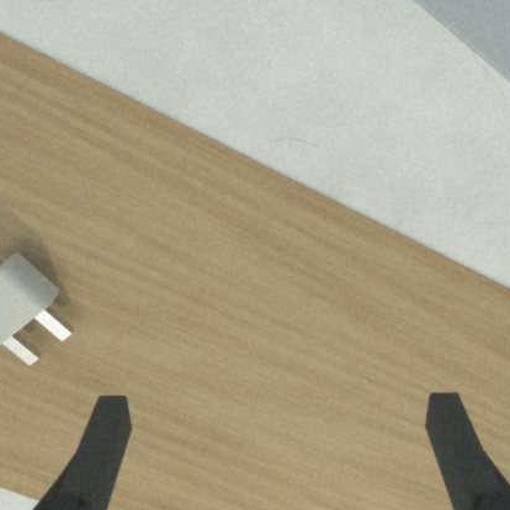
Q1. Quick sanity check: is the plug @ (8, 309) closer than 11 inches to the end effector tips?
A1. Yes.

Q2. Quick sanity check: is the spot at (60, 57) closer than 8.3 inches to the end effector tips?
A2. Yes.

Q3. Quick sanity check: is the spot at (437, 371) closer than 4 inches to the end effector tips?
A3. No.

